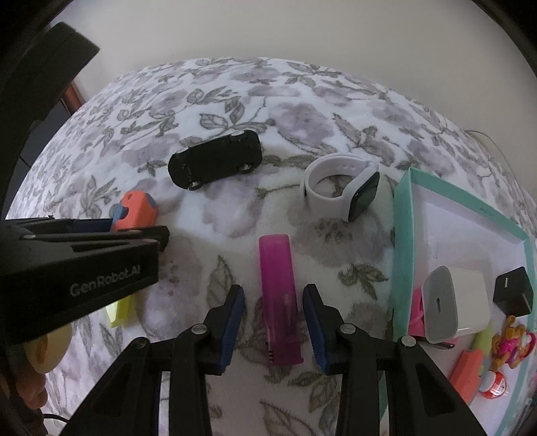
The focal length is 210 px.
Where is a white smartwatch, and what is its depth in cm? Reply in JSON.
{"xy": [358, 194], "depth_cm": 11.9}
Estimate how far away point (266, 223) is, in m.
0.144
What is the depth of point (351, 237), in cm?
13.8
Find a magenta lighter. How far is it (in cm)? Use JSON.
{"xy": [280, 312], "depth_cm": 11.2}
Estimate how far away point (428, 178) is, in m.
0.125
